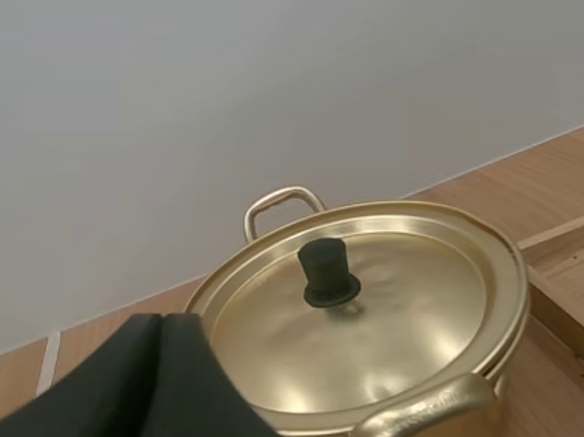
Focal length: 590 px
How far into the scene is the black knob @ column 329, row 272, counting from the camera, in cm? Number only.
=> 27.4
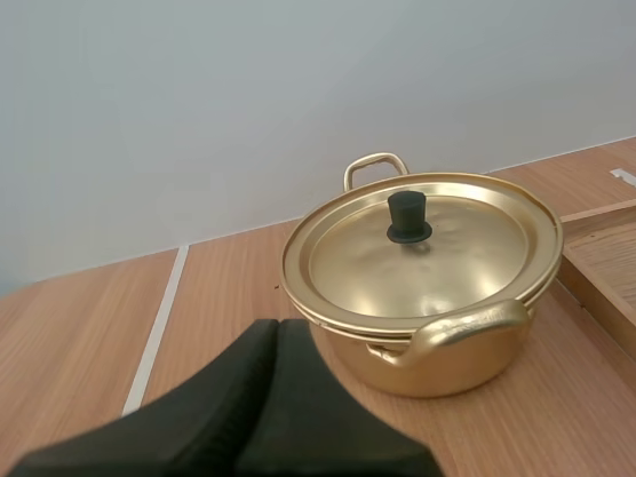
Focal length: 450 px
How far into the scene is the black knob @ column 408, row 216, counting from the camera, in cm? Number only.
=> 26.0
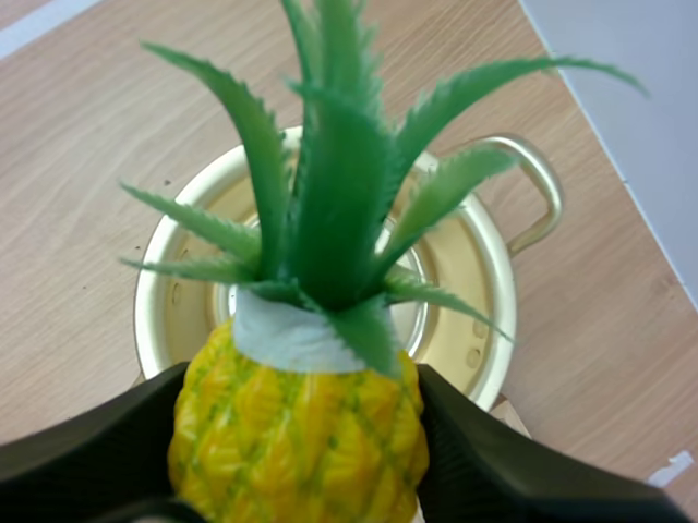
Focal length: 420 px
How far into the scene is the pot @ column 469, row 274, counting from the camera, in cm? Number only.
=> 19.6
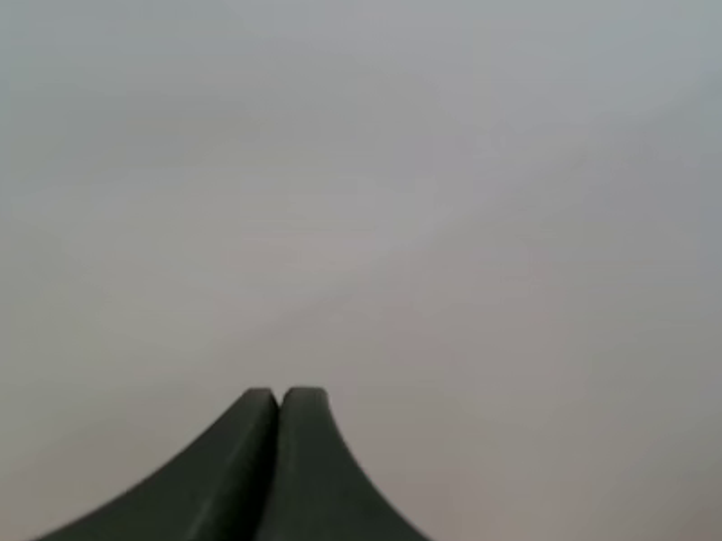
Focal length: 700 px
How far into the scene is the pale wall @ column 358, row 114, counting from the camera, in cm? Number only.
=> 30.2
